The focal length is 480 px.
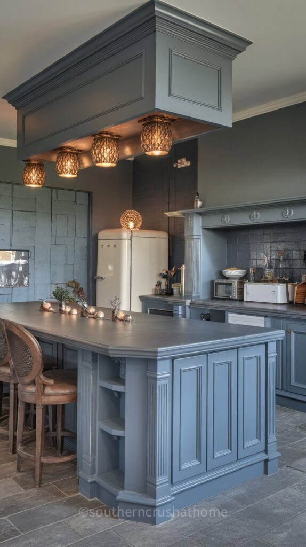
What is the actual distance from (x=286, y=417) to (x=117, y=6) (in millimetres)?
3588

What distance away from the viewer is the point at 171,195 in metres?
7.00

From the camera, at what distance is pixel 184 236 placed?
631 centimetres

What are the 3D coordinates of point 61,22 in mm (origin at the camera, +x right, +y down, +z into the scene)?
(-628, -1719, 3291)

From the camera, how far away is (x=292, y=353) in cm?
456

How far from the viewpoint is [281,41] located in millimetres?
3607

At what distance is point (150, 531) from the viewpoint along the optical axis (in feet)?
7.96

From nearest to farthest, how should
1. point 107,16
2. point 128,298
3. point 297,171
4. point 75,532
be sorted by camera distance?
point 75,532 → point 107,16 → point 297,171 → point 128,298

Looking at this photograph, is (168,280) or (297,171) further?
(168,280)

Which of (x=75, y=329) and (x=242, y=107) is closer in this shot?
(x=75, y=329)

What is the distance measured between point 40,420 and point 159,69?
7.47ft

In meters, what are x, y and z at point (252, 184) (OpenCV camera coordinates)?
(1.12, -1.01, 5.41)

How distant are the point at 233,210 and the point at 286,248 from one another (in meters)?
0.73

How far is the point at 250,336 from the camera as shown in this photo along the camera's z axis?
295cm

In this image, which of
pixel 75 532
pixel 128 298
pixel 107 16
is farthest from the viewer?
pixel 128 298

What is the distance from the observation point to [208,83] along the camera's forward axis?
317 cm

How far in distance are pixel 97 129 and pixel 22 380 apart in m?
1.78

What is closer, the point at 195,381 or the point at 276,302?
the point at 195,381

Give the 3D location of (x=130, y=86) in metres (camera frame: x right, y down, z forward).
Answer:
(-0.15, -1.21, 3.10)

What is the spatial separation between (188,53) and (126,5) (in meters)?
0.49

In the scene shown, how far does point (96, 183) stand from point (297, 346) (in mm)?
4190

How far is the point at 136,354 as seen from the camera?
8.14 ft

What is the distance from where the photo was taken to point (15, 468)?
3205 mm
